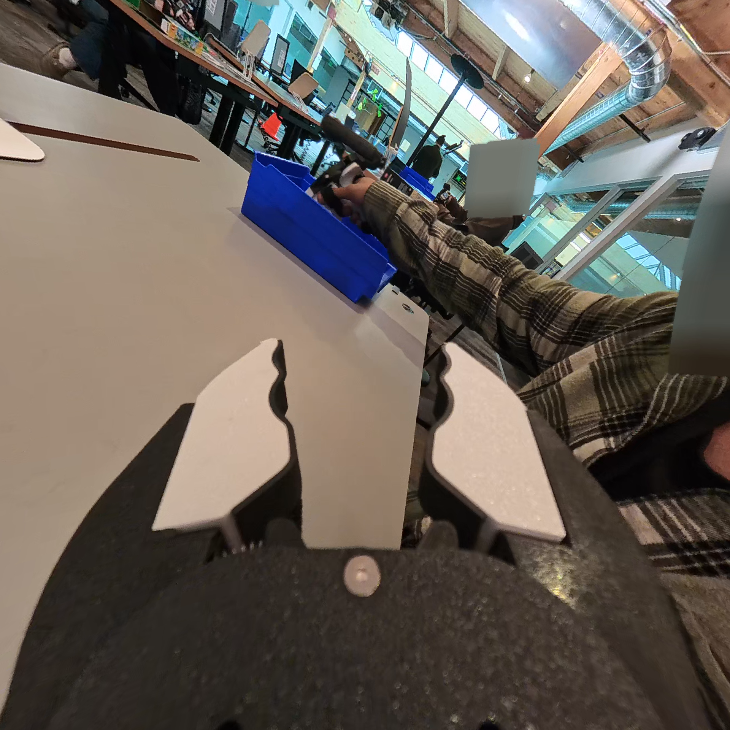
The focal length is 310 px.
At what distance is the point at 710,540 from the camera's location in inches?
7.91

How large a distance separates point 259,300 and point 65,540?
0.979 ft

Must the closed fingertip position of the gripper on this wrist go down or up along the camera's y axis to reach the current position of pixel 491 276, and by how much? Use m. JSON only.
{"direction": "up", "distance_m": 0.142}

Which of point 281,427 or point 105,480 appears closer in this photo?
point 281,427

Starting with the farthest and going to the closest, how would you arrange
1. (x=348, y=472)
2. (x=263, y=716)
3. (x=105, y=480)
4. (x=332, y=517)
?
(x=348, y=472)
(x=332, y=517)
(x=105, y=480)
(x=263, y=716)

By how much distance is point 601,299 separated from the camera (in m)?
0.417

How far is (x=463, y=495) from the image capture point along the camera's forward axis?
0.217 ft

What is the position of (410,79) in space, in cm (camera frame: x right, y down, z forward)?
(27.9, -176.9, 189.7)

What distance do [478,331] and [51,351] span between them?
22.33 inches

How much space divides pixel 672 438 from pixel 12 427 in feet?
1.504

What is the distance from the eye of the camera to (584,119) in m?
3.868

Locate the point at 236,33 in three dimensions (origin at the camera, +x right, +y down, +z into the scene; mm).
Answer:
(-1332, -3439, 3179)

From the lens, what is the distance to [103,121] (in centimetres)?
49.0

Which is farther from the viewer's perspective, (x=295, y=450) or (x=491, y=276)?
(x=491, y=276)

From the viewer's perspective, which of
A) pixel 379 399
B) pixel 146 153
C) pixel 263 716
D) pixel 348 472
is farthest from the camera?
pixel 146 153

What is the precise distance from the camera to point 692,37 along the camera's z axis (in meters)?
2.663

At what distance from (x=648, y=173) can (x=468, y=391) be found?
5126mm

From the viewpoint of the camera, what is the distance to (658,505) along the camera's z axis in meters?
0.232

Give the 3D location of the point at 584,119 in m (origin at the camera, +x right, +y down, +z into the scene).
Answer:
(2.778, -3.105, 3.868)

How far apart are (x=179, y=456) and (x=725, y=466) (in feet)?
1.144

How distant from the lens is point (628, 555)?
0.057 m

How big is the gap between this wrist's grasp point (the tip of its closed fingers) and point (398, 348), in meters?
0.404

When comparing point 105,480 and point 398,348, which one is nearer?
point 105,480

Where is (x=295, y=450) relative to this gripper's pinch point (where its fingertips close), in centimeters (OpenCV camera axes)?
(-1.7, 3.1, -6.7)

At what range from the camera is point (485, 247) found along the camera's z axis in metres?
0.546

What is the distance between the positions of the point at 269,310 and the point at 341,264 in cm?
19.8

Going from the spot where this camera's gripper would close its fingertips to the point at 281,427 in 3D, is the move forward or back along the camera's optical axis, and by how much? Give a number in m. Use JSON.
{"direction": "back", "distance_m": 0.063}
